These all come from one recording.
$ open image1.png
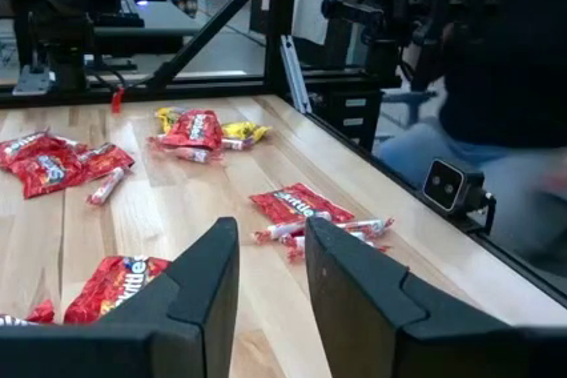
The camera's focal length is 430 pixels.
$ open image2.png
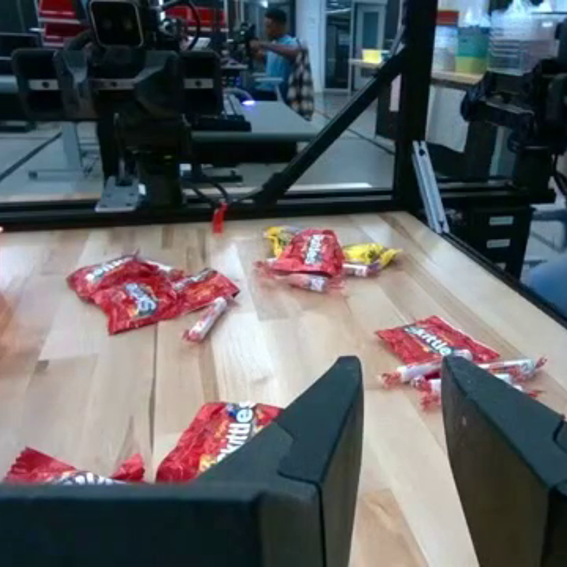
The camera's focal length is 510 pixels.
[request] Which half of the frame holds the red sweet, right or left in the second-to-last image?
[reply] left
